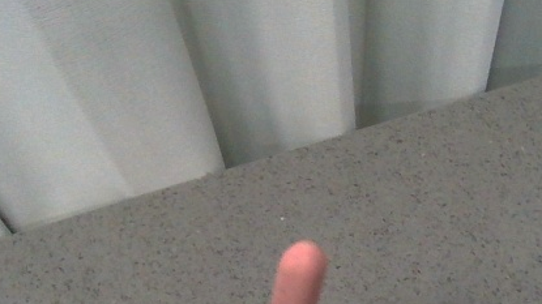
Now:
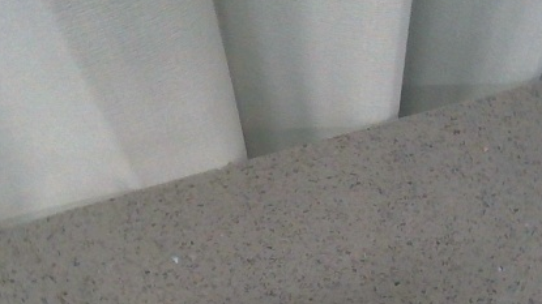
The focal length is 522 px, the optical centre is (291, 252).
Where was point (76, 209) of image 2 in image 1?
[81, 214]
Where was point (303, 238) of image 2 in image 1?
[264, 232]
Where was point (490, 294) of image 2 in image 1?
[415, 274]
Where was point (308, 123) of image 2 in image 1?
[276, 138]
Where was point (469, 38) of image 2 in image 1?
[413, 61]
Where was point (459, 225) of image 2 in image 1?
[394, 218]
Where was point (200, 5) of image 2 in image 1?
[170, 48]
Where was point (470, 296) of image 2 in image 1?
[398, 276]
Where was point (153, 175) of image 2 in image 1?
[143, 184]
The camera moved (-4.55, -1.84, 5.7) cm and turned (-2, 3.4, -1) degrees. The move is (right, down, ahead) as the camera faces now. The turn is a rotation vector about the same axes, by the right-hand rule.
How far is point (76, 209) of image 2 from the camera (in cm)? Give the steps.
Same point in image 1: (81, 214)
Lens distortion: small
Without the rotation = (81, 214) rotated by (2, -3.4, 1) degrees = (44, 190)
Parallax in x = 44 - 76 = -32 px
Pixels from centre = 44 - 291 = -247 px
Depth = (focal length * move right - pixels from centre * move ahead) / parallax = (522 * (-4.55) - (-247) * 5.7) / (-32) = (-2375.1 - (-1407.9)) / (-32) = -967.2 / (-32) = 30.2 cm
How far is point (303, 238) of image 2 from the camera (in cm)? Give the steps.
Same point in image 1: (264, 232)
Lens distortion: small
Without the rotation = (264, 232) rotated by (2, -3.4, 1) degrees = (233, 213)
Parallax in x = 233 - 303 = -70 px
Pixels from centre = 233 - 291 = -58 px
Depth = (focal length * move right - pixels from centre * move ahead) / parallax = (522 * (-4.55) - (-58) * 5.7) / (-70) = (-2375.1 - (-330.6)) / (-70) = -2044.5 / (-70) = 29.2 cm
